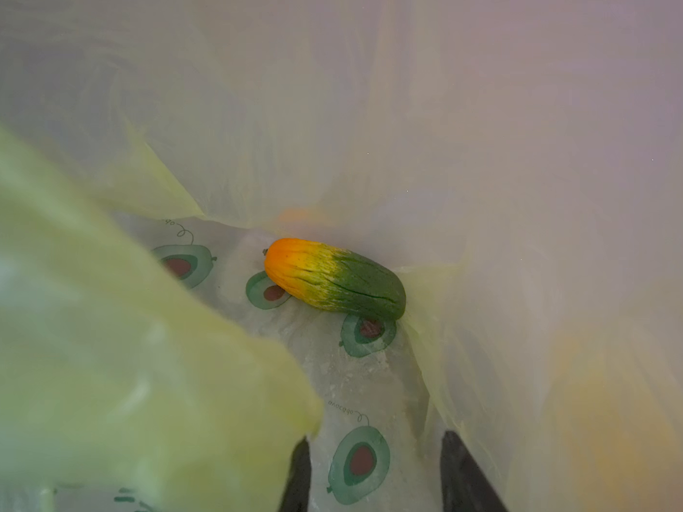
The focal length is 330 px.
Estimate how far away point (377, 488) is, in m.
0.23
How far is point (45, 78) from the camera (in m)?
0.35
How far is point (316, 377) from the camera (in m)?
0.26
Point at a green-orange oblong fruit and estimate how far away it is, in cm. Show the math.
Position in the image: (333, 278)
Opposite edges: (264, 261), (405, 298)
Apparent size = √((405 - 264)² + (298 - 261)²) = 146 px
Real size ≈ 11.7 cm
Depth = focal length · real size / apparent size = 330 · 11.7 / 146 = 26.4 cm
